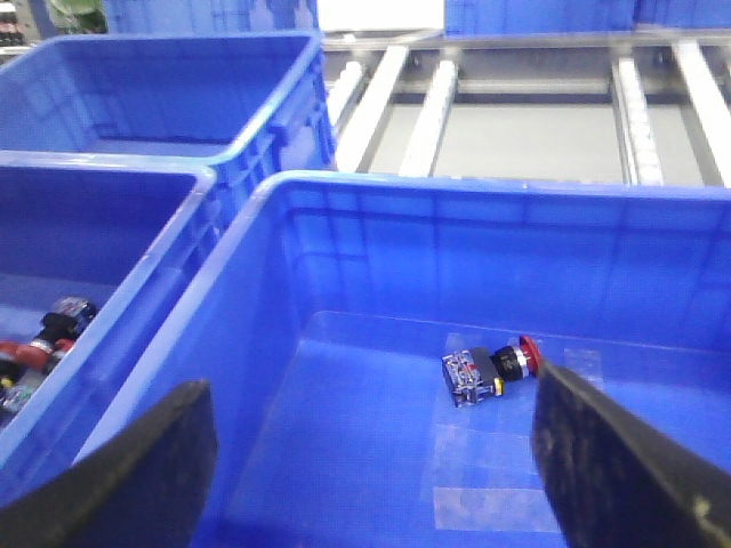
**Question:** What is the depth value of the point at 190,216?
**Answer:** The distance between the lens and the point at 190,216 is 44.2 cm.

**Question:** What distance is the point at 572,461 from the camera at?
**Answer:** The point at 572,461 has a depth from the camera of 9.7 cm.

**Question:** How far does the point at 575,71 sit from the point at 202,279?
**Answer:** The straight-line distance between the point at 202,279 and the point at 575,71 is 83.9 cm.

